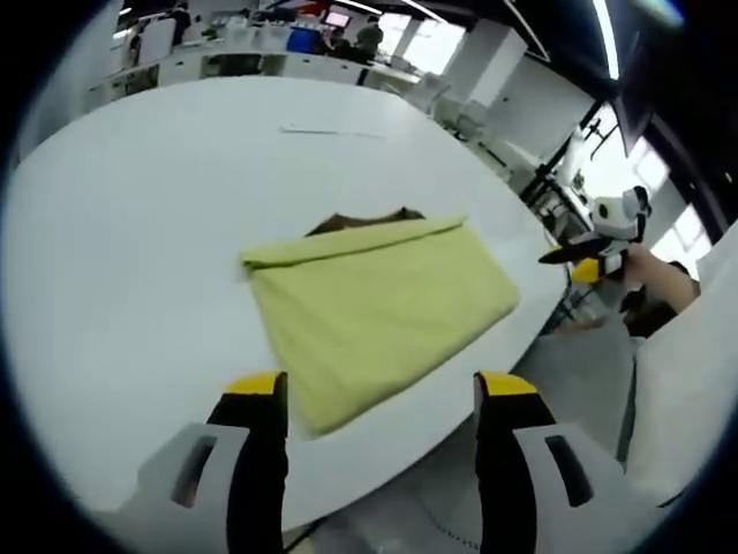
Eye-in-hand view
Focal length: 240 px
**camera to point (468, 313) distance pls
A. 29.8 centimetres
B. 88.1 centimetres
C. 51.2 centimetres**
A

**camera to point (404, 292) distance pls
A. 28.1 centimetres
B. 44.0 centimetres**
A

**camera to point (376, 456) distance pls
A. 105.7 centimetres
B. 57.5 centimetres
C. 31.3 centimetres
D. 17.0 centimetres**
D

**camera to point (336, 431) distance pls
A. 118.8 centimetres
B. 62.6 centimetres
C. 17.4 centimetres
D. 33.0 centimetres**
C

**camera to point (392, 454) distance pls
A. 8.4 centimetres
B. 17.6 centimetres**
B

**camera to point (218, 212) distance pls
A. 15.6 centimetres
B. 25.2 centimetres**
B

